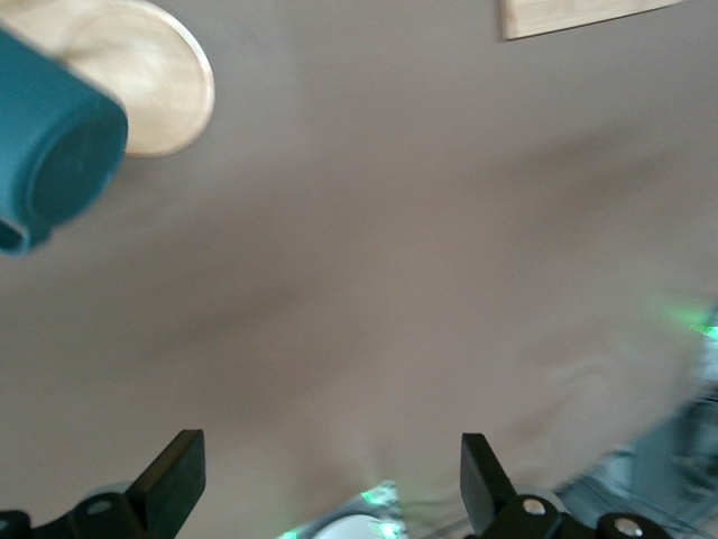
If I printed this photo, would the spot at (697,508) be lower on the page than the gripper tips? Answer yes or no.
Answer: Yes.
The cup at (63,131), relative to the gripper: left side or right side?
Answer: left
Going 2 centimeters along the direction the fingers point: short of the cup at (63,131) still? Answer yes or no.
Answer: Yes.
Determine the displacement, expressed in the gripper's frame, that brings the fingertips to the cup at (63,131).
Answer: 12.4 centimeters left; 12.3 centimeters up; 4.0 centimeters forward.
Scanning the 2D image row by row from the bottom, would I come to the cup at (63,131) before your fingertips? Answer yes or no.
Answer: No.
